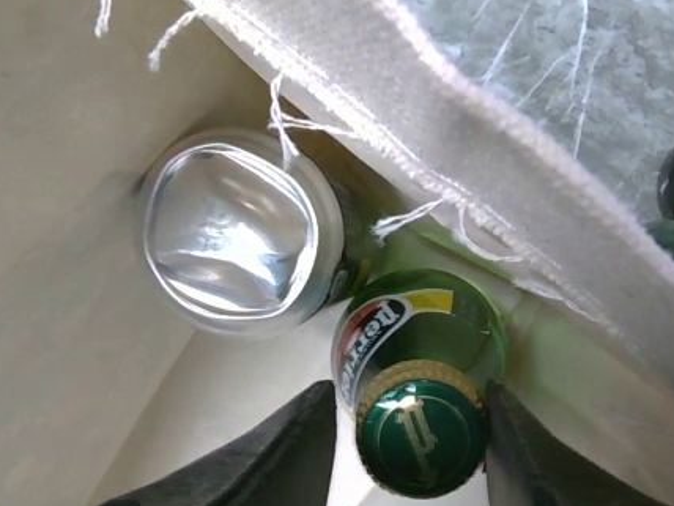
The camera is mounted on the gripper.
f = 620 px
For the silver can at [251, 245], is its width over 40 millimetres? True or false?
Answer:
True
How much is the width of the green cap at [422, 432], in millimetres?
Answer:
About 26 millimetres
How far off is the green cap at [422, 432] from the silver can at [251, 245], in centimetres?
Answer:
About 6.9 centimetres
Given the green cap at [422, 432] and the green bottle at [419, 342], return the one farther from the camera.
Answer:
The green bottle
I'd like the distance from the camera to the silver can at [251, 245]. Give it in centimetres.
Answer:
About 15.7 centimetres
